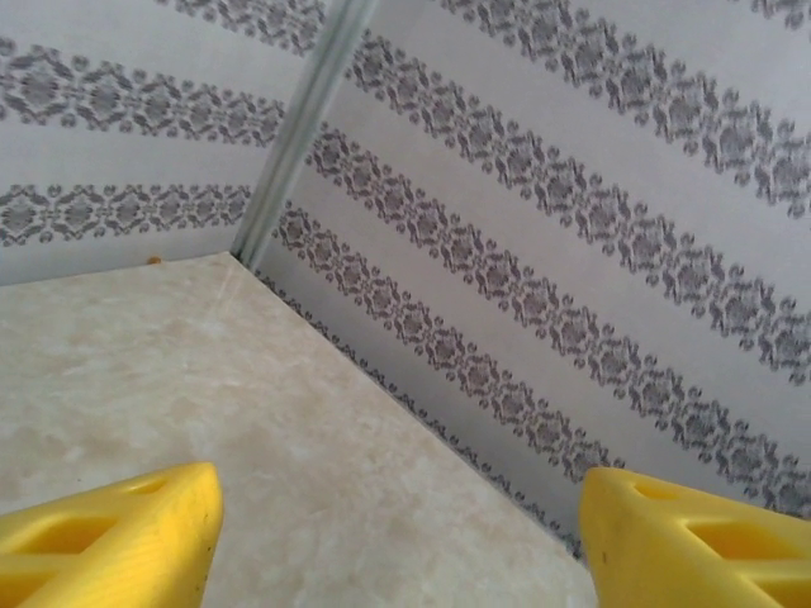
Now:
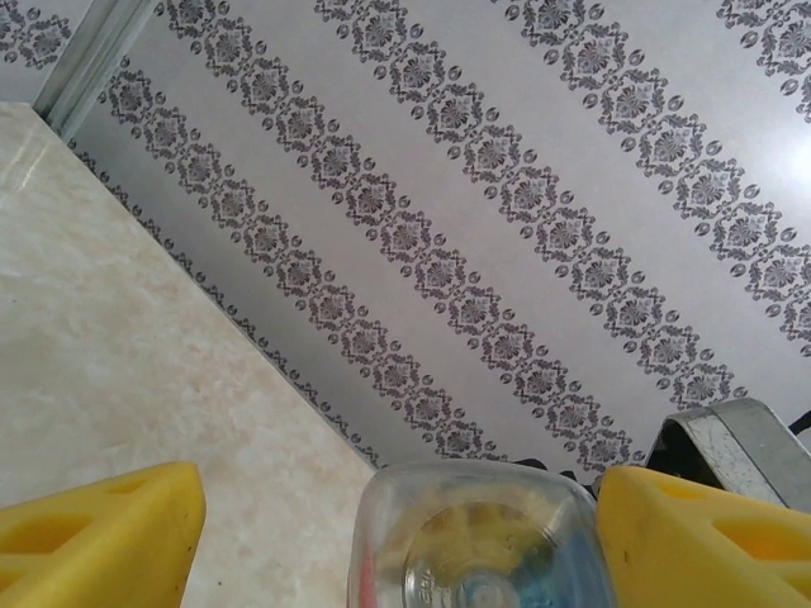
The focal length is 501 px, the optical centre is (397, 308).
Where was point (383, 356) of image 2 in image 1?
[532, 415]
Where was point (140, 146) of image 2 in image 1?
[305, 264]
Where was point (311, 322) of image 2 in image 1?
[462, 390]
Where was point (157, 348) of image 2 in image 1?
[339, 429]
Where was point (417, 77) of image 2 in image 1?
[520, 165]
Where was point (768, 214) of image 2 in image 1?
out of view
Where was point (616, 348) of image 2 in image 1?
[780, 383]
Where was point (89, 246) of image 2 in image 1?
[280, 353]
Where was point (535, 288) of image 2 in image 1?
[673, 331]
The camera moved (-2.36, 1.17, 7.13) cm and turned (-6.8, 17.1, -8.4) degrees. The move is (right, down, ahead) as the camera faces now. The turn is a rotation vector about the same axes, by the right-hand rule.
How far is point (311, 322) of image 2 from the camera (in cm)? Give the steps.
Match in image 1: (462, 390)
Lens distortion: small
With the camera's turn undone = (462, 390) rotated by (6.8, -17.1, 8.4) degrees = (303, 328)
Disparity in x = 303 − 311 = -8 px, too small to triangulate
Estimated depth ≈ 64.1 cm
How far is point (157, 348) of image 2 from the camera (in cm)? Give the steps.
Match in image 1: (339, 429)
Lens distortion: small
With the camera's turn undone = (339, 429) rotated by (6.8, -17.1, 8.4) degrees = (166, 353)
Disparity in x = 166 − 157 = 9 px, too small to triangulate
Estimated depth ≈ 47.2 cm
